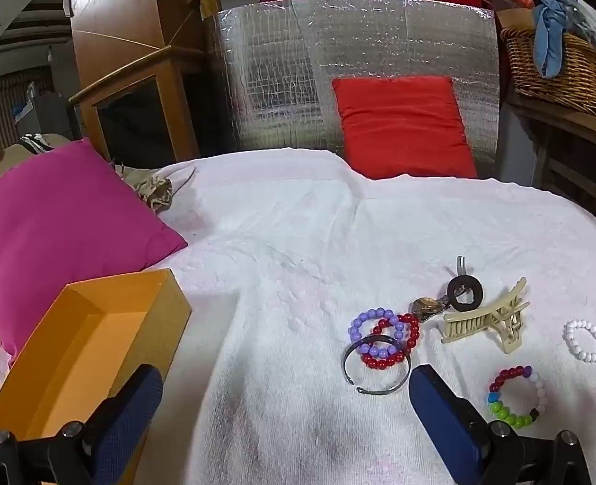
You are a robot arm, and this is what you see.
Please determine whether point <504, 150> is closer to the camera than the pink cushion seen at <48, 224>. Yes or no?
No

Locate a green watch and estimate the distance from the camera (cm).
Not found

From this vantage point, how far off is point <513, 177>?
92.0 centimetres

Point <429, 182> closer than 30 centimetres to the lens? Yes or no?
No

